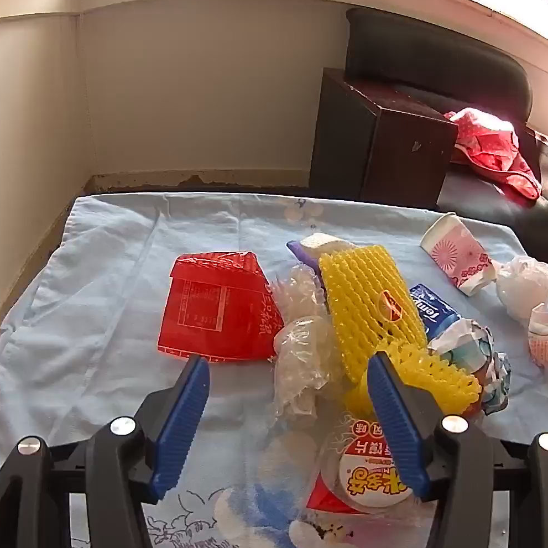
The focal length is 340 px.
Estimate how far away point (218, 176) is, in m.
1.407
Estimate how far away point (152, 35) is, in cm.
94.3
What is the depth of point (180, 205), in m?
0.341
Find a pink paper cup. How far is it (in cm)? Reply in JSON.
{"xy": [457, 249], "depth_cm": 30.4}
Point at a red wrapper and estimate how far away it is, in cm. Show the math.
Position in the image: (216, 308)
Edges: (164, 307), (276, 307)
Size in pixels = 276 - 164 = 112 px
Real size: about 7.6 cm
Depth = focal length * real size / size in pixels = 340 * 7.6 / 112 = 23.1 cm
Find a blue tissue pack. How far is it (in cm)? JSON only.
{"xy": [432, 311], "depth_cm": 23.8}
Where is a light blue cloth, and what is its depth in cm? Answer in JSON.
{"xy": [83, 342], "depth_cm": 21.3}
